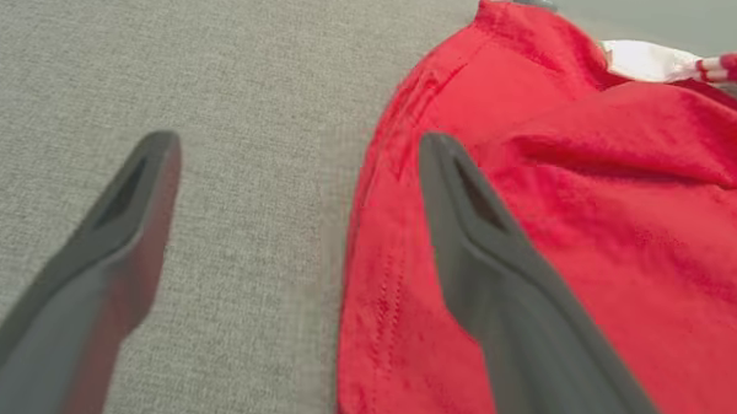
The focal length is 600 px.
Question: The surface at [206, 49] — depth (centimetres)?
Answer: 28.7 cm

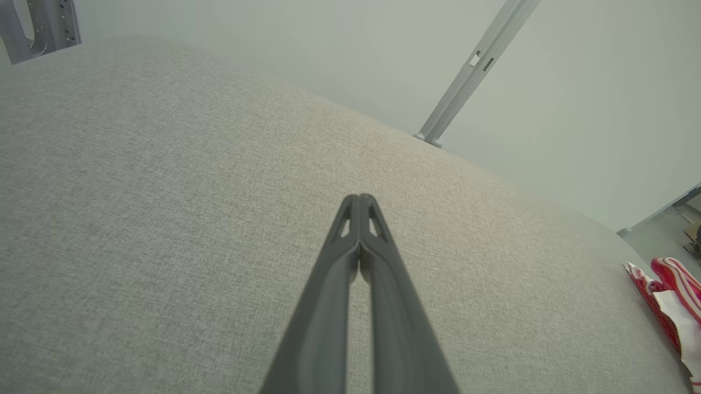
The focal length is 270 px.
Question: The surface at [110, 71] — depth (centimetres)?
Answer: 26.1 cm

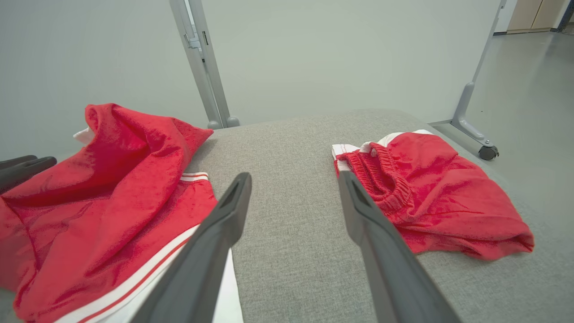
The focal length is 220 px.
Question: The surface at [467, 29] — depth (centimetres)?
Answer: 71.2 cm

